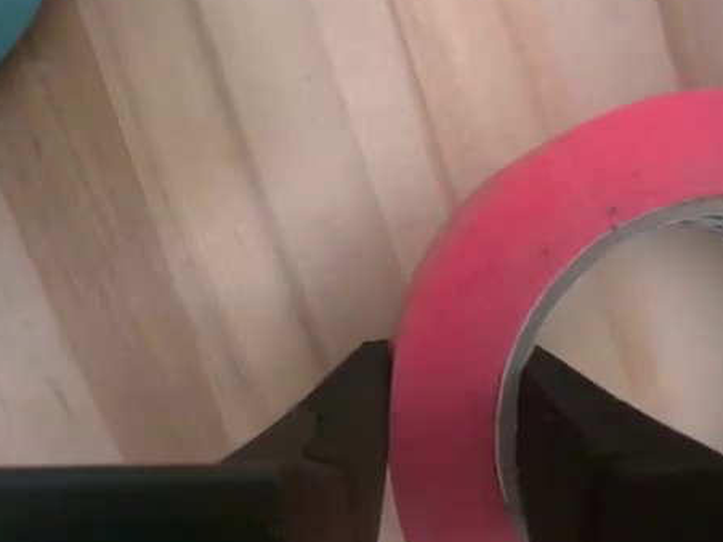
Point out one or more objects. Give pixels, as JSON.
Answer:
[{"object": "flat ring-shaped tape roll", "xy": [626, 217]}]

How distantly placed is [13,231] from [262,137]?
54 mm

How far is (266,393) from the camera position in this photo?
0.109 m

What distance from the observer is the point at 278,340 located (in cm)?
10.9

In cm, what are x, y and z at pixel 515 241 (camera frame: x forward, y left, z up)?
(8.4, -2.5, 0.5)

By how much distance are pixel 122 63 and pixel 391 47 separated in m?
0.055

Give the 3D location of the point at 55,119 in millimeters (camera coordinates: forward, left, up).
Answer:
(109, 62, 31)

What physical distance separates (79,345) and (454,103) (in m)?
0.092

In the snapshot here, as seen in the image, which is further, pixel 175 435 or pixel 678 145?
pixel 175 435

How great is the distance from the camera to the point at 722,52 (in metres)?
0.105

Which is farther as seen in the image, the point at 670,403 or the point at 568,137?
the point at 670,403

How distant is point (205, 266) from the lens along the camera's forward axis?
0.357 feet

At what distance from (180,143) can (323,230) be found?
0.034 m

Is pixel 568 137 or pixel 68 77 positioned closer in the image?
pixel 568 137

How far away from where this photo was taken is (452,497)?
0.086m

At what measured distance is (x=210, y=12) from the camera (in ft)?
0.352

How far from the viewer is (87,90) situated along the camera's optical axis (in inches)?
4.26

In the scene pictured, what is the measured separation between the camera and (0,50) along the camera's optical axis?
3.81 inches
